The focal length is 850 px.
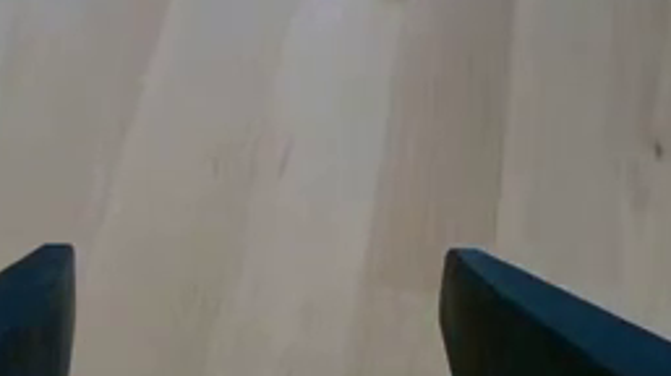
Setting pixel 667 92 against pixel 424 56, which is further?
pixel 667 92

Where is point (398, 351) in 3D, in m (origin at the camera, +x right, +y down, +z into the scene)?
(0.020, 0.056, 0.304)

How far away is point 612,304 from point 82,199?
0.198 m

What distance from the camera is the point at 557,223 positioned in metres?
0.343

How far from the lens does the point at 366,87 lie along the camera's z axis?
1.118 ft

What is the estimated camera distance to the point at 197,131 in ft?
1.020

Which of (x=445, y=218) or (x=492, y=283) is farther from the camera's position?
(x=445, y=218)

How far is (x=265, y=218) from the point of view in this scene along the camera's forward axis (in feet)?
1.006

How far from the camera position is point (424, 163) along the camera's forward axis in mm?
335

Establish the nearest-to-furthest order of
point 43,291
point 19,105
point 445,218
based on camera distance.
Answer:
point 43,291, point 19,105, point 445,218

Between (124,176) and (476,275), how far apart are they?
21.5cm

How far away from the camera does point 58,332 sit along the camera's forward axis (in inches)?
3.60

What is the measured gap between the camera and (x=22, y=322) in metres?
0.078

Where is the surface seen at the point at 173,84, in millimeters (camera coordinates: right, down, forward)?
(-62, -39, 316)

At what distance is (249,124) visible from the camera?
1.047 feet

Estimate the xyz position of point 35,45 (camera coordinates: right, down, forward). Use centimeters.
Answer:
(-11.3, -5.4, 30.4)

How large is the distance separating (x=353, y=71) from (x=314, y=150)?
4.0 centimetres

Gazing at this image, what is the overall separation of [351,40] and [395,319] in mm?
114

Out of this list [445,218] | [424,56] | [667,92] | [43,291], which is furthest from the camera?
[667,92]

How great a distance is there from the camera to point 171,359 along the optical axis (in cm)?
27.8

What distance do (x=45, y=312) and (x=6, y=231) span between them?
207mm

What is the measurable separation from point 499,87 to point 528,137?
0.023 metres
